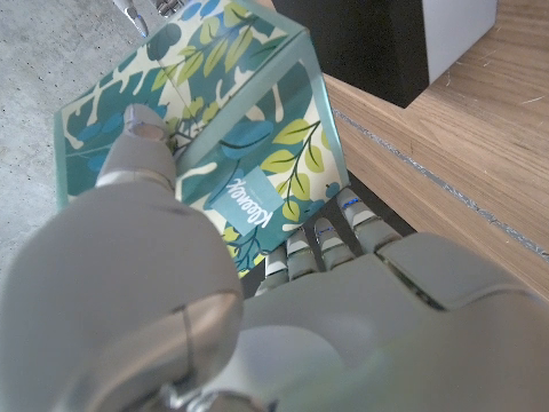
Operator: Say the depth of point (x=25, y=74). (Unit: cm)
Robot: 80.5
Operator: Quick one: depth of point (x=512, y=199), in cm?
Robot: 25.2
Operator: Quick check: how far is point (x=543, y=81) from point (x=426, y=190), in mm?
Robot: 269
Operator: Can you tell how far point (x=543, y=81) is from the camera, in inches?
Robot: 6.3
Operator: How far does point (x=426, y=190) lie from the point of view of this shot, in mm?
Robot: 413
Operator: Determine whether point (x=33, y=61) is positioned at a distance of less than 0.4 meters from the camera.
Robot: No
